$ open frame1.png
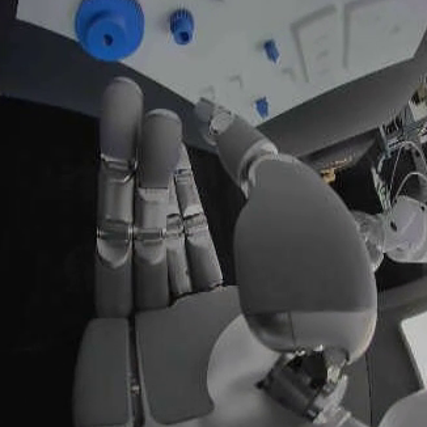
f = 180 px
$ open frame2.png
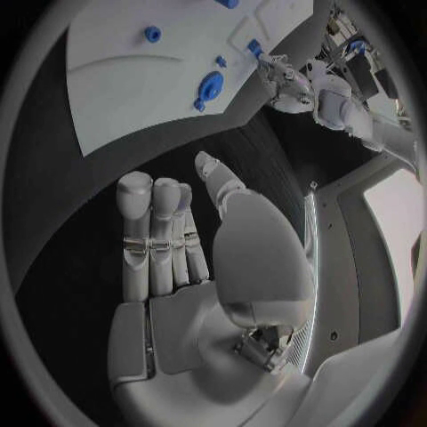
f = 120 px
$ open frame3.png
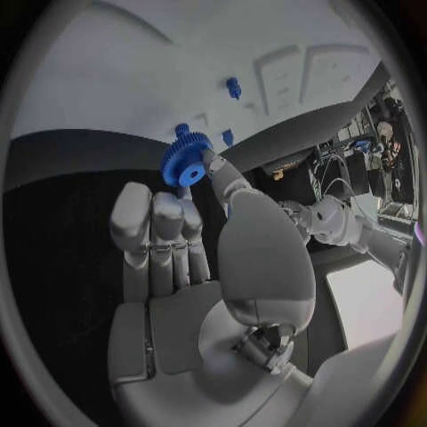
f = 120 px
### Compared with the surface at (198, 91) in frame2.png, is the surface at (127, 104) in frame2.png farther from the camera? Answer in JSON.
{"result": false}

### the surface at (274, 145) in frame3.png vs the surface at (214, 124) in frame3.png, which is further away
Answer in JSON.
{"result": "surface at (274, 145) in frame3.png"}

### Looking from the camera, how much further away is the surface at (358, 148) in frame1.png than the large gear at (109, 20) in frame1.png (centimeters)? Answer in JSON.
{"result_cm": 102.0}

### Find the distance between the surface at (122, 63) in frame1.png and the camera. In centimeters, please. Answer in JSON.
{"result_cm": 14.8}

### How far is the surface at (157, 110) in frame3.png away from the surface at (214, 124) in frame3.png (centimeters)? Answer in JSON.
{"result_cm": 9.8}

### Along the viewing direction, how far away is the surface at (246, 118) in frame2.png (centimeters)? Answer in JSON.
{"result_cm": 58.8}

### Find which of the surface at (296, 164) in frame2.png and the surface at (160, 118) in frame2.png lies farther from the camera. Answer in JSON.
{"result": "surface at (296, 164) in frame2.png"}

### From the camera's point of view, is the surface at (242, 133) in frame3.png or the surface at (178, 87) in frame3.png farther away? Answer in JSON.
{"result": "surface at (242, 133) in frame3.png"}

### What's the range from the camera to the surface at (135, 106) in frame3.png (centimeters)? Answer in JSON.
{"result_cm": 9.4}

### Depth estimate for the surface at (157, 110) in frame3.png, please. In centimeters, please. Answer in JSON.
{"result_cm": 11.4}

